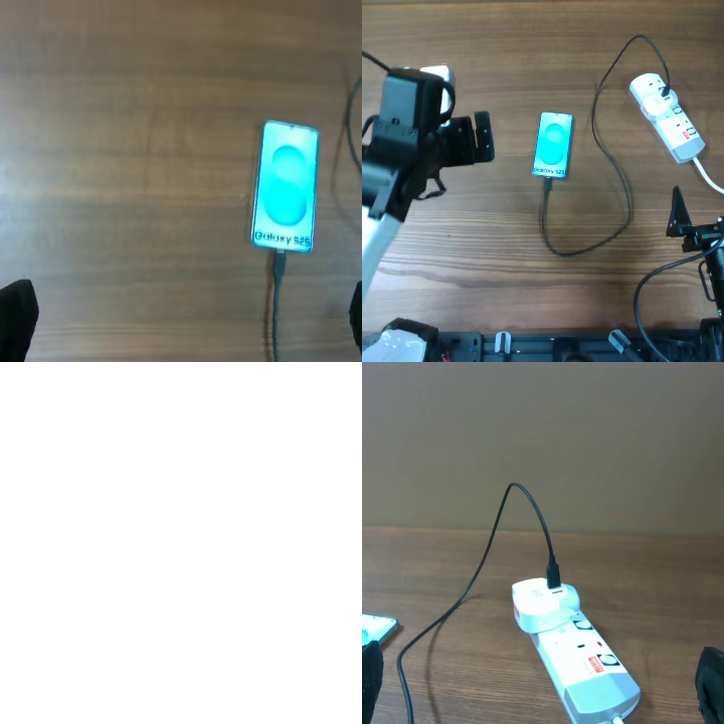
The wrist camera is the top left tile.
Question: If I drew a straight line from the spot at x=214, y=181 to the phone near x=286, y=187, how long would it be, in inches? Use a full sentence.
Answer: Taking depth into account, the spot at x=214, y=181 and the phone near x=286, y=187 are 3.2 in apart.

Question: Camera-to-phone near x=286, y=187 range, in inches? Use a full sentence.
Answer: The distance from the camera to the phone near x=286, y=187 is 14.4 in.

Question: For this image, determine the depth of the spot at x=214, y=181. Measure in inches. Use a full sentence.
Answer: Measured from the camera, the spot at x=214, y=181 is 14.4 in away.

Question: So how far is the spot at x=134, y=84 from the spot at x=18, y=55, in inches? Use a full sentence.
Answer: The spot at x=134, y=84 and the spot at x=18, y=55 are 5.1 in apart.

Question: Depth reading at the spot at x=134, y=84, in inches? Use a full sentence.
Answer: From where the picture was taken, the spot at x=134, y=84 is about 14.9 in away.

Question: Say the depth of the spot at x=18, y=55. Measure in inches. Use a full sentence.
Answer: Measured from the camera, the spot at x=18, y=55 is 14.5 in away.

Question: Tell me the distance from the viewpoint to the spot at x=5, y=62. Measure in inches. Use a full sentence.
Answer: The camera is separated from the spot at x=5, y=62 by 14.4 in.

